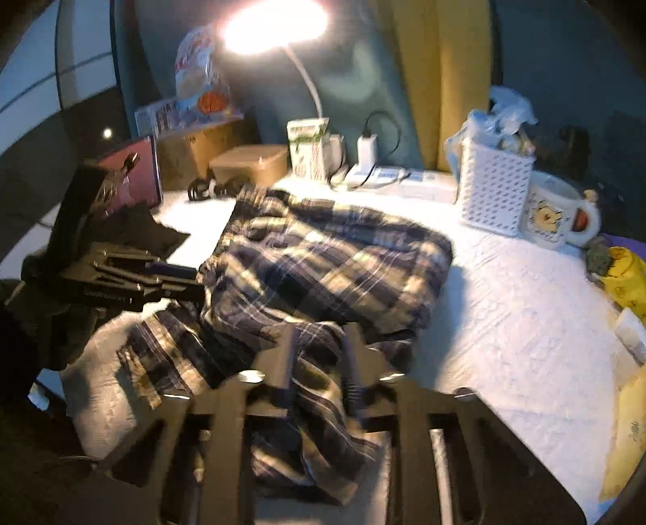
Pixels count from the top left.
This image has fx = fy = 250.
The estimated depth of the spot at (511, 325) from the camera is 17.6 cm.
The camera sees the spot at (452, 237) at a depth of 28.6 cm.
The vector from the spot at (496, 305) to the spot at (273, 376) has a length of 22.4 cm.
